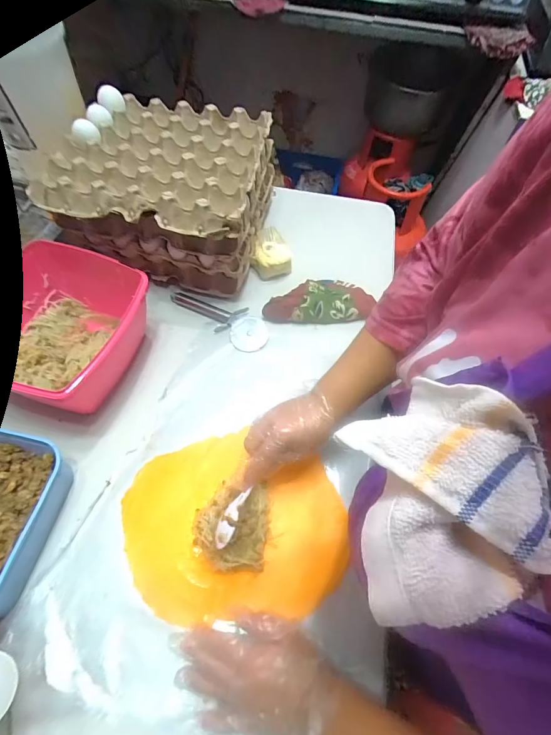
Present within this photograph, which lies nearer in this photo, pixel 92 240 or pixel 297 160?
pixel 92 240

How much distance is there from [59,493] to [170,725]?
275 millimetres

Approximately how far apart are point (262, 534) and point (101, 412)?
0.286 m

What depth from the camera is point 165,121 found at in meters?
0.575

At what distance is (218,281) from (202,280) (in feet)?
0.092

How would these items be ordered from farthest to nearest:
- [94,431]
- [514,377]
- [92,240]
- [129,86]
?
[129,86]
[92,240]
[94,431]
[514,377]

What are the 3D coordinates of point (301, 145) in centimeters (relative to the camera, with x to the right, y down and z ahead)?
(11.9, -102.0, 166.7)

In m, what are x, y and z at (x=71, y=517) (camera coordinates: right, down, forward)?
(-0.251, 0.184, 0.445)

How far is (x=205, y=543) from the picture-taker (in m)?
0.421

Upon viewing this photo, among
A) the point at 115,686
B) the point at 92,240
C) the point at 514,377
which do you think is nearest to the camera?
the point at 514,377

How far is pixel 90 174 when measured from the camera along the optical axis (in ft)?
1.650

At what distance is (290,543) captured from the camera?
440 mm

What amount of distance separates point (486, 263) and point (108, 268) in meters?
0.474

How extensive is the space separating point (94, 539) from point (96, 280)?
0.355 meters

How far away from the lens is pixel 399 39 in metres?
0.944

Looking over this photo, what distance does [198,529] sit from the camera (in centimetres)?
43.3

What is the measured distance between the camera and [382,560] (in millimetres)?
161

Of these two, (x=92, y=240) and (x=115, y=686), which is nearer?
(x=115, y=686)

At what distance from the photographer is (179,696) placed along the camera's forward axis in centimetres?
36.3

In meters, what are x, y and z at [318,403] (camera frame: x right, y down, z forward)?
(0.049, 0.042, 0.418)

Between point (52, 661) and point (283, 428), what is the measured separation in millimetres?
334

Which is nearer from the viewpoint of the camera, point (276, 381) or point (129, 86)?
point (276, 381)

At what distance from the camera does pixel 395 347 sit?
1.268ft
